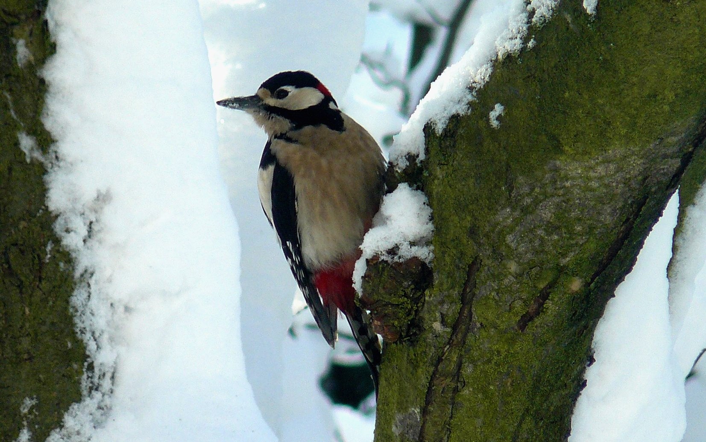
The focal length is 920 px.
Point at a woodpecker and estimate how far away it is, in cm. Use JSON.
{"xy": [318, 195], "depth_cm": 57.6}
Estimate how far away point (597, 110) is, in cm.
38.9
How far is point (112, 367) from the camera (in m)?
0.419
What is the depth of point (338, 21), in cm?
64.4
